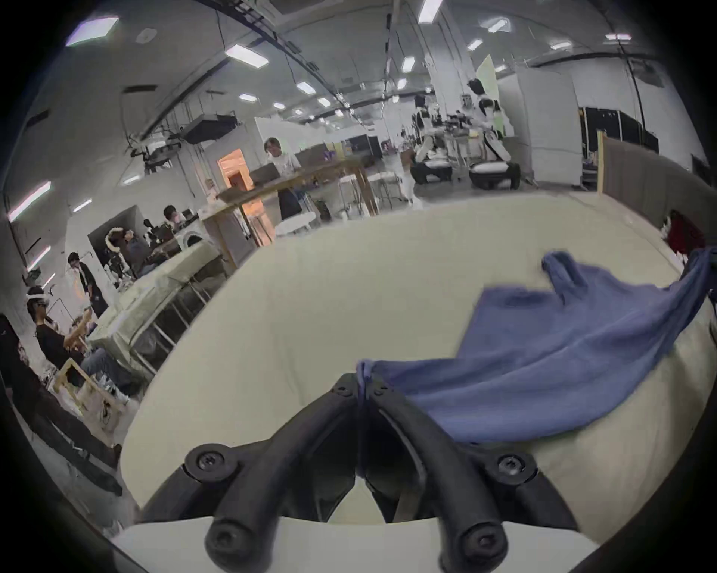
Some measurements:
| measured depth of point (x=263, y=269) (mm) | 761 |
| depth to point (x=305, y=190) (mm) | 2522 |
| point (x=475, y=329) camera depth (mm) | 301 |
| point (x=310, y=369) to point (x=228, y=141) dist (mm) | 7758 |
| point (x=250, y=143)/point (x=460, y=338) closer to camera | point (x=460, y=338) |
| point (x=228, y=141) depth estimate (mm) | 4867 |
